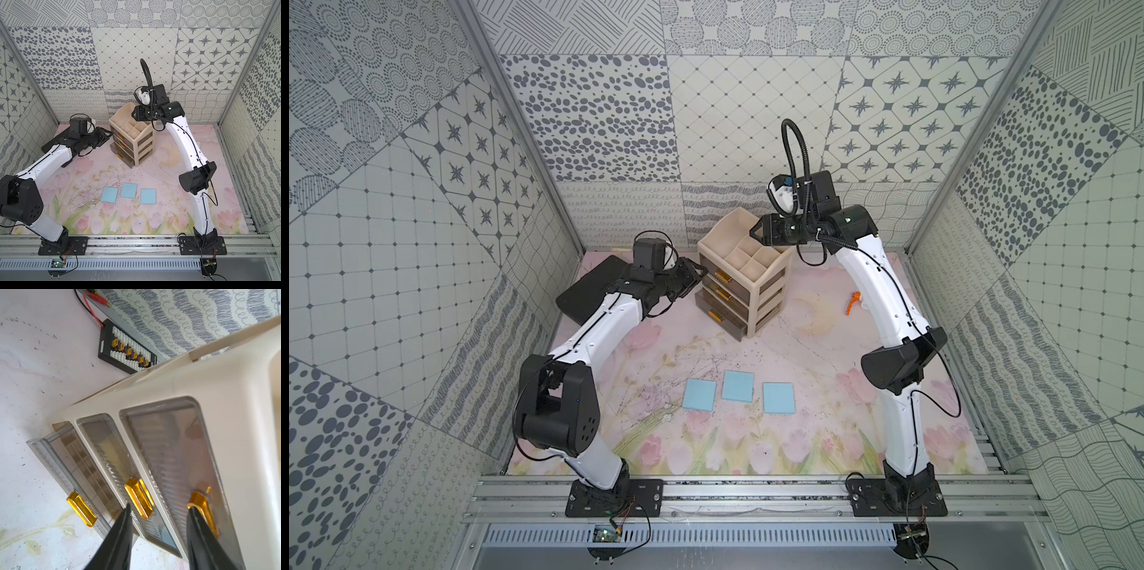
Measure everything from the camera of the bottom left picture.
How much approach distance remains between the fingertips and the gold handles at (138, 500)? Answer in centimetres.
5 cm

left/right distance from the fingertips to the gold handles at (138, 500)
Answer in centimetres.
2 cm to the left

